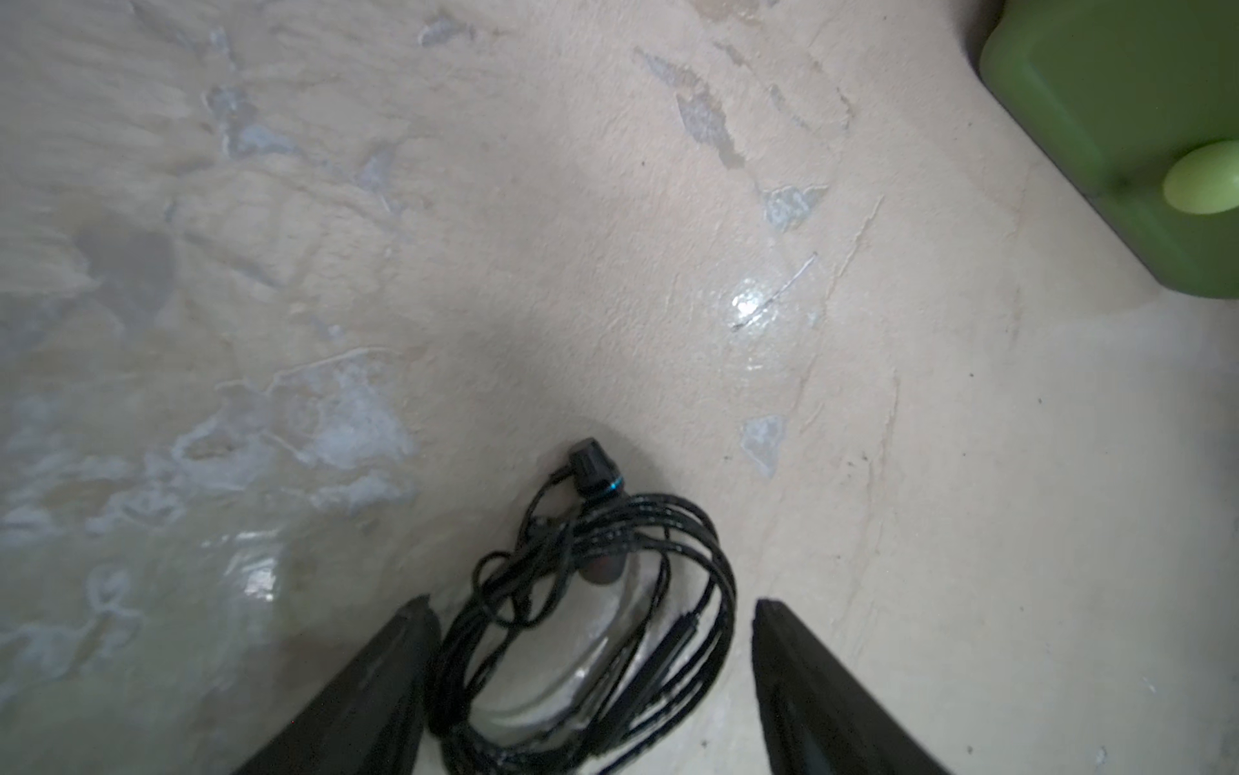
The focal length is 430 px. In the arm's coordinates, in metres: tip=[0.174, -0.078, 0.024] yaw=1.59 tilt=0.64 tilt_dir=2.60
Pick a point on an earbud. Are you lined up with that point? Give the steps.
Earbud: pixel (593, 467)
Where the gripper would land if lowered straight down: (581, 599)
Error right in the image: about 0.000 m
Error up in the image: about 0.031 m
Image right, in the arm's axes = (cos(yaw), sin(yaw)) = (cos(1.59), sin(1.59)) = (-0.019, 1.000)
Image up, in the arm's axes = (-sin(yaw), cos(yaw)) = (-1.000, -0.019)
Move = error right * image right + error up * image up = 0.000 * (-0.019, 1.000) + 0.031 * (-1.000, -0.019) = (-0.031, -0.001) m
New position = tip + move = (0.174, -0.078) + (-0.031, -0.001) = (0.143, -0.079) m
Distance to move = sqrt((-0.031)^2 + (-0.001)^2) = 0.031 m
Lined up (within 0.02 m)? 0.031 >= 0.02, so no
